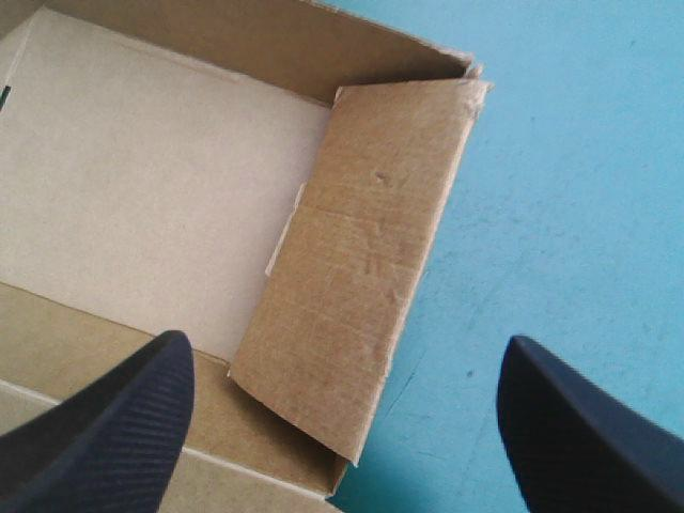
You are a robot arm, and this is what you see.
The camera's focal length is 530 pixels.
Estimate the left/right move needed to align the gripper with the box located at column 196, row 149.
1) 0.10 metres right 2) 0.10 metres left
-> 2) 0.10 metres left
how much further forward from fingertips to the box
1) 0.16 metres 2) 0.11 metres 3) 0.24 metres
-> 3) 0.24 metres
